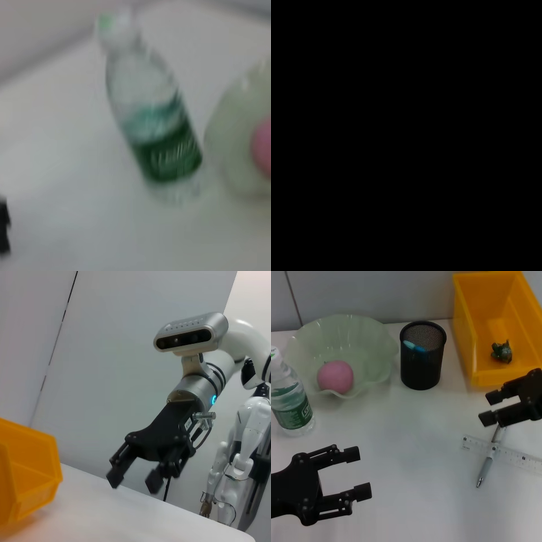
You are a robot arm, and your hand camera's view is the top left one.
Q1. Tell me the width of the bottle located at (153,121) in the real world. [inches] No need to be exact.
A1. 2 inches

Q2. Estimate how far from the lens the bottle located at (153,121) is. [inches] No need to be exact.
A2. 17 inches

